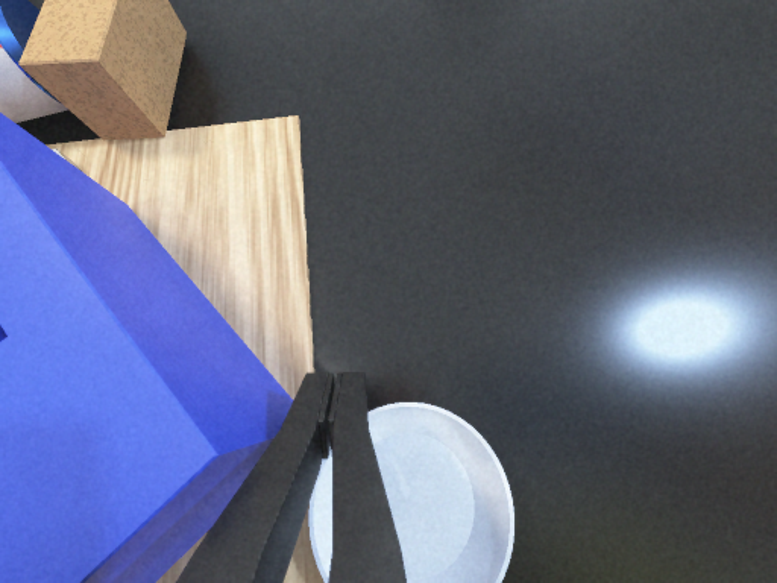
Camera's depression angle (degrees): 72
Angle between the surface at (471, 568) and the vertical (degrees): 52
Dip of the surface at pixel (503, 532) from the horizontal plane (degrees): 49
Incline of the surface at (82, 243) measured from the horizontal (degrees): 90
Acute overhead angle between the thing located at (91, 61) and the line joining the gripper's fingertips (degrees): 89
